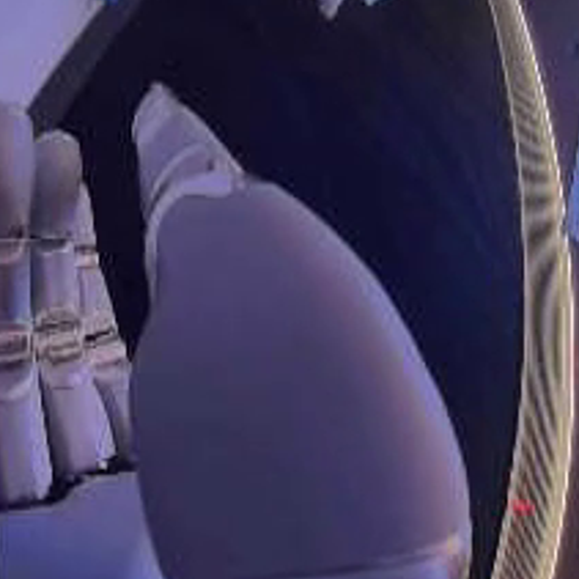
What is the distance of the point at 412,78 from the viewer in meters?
1.438

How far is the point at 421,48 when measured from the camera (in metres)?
1.543

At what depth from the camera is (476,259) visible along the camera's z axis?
152.4cm

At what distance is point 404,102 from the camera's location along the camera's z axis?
136.2cm

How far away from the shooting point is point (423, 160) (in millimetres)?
1375

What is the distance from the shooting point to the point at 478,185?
5.401ft

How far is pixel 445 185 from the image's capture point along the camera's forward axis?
144.8 cm

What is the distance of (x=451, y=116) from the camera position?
1588mm

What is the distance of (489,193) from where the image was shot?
1711 mm
